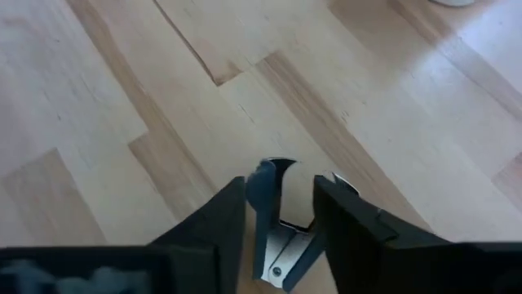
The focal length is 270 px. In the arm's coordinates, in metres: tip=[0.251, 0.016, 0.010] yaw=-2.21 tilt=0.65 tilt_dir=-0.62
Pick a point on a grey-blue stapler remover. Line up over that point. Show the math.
Grey-blue stapler remover: pixel (280, 220)
Going straight down, the gripper lands at: (282, 197)
Offset right in the picture: about -0.002 m
Offset up in the picture: about -0.011 m
Picture right, in the arm's axes = (cos(yaw), sin(yaw)) = (cos(-2.21), sin(-2.21)) = (-0.597, -0.803)
Picture up, in the arm's axes = (-sin(yaw), cos(yaw)) = (0.803, -0.597)
Move = offset right * picture right + offset up * picture up = -0.002 * (-0.597, -0.803) + (-0.011) * (0.803, -0.597) = (-0.008, 0.008) m
New position = tip + move = (0.251, 0.016) + (-0.008, 0.008) = (0.243, 0.024) m
Distance to move = sqrt((-0.008)^2 + 0.008^2) = 0.011 m
Lined up to begin with (within 0.02 m)? 0.011 < 0.02, so yes
